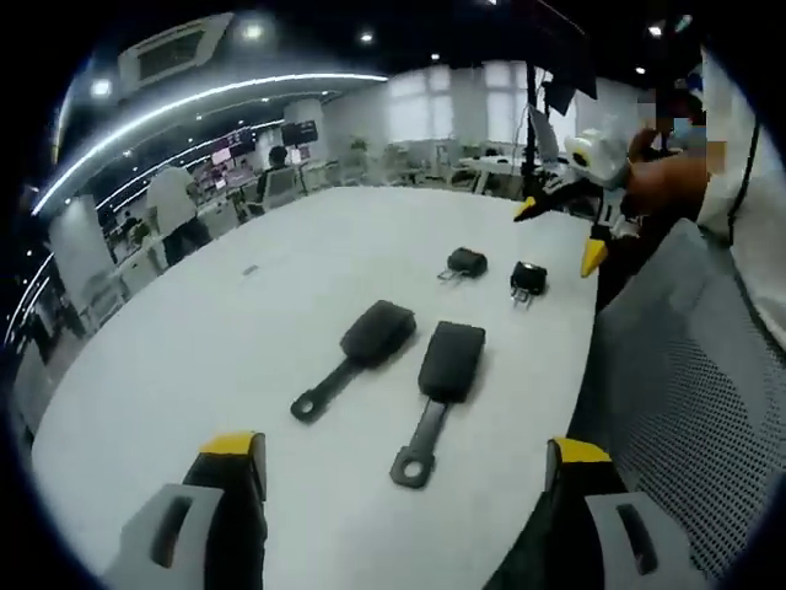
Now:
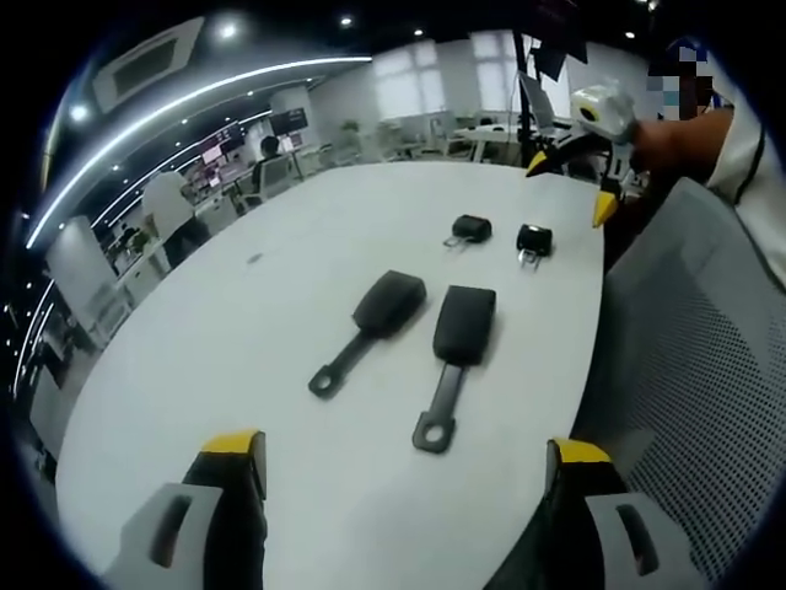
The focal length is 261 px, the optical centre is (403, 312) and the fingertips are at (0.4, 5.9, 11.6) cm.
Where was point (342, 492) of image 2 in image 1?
[321, 519]
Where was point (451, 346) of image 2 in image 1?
[436, 383]
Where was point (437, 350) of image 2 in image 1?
[422, 386]
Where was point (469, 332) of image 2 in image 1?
[456, 370]
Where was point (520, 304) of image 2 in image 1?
[509, 341]
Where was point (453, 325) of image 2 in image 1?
[440, 362]
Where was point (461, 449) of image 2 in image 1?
[439, 486]
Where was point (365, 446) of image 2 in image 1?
[345, 476]
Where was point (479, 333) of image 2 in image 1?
[465, 371]
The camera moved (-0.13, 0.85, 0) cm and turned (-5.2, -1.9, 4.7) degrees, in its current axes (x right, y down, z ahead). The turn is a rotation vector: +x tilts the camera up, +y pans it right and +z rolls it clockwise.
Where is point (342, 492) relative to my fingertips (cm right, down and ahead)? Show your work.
Match in image 1: (321, 519)
Lens distortion: too large to triangulate
Depth by eye ~ 15.6 cm
Right of the camera ~ -4.6 cm
Down from the camera ~ 13.3 cm
Offset = (right, down, depth) - fingertips = (-4.6, 13.3, 15.6) - (0.4, 5.9, 11.6) = (-5.0, 7.4, 4.0) cm
Between the fingers? no
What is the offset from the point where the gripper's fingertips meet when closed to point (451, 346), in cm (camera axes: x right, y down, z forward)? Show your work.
Match in image 1: (436, 383)
Lens distortion: small
With the camera's turn undone = (436, 383) rotated by (5.2, 1.9, -4.7) degrees = (449, 355)
Parallax in y = 355 - 346 = 9 px, too small to triangulate
Depth by eye ~ 21.6 cm
Right of the camera = (x - centre x) * depth / focal length = (451 - 403) * 21.6 / 261 = 4.0 cm
Down from the camera = (y - centre y) * depth / focal length = (346 - 312) * 21.6 / 261 = 2.8 cm
Offset = (right, down, depth) - fingertips = (4.0, 2.8, 21.6) - (0.4, 5.9, 11.6) = (3.6, -3.1, 10.0) cm
Between the fingers? no
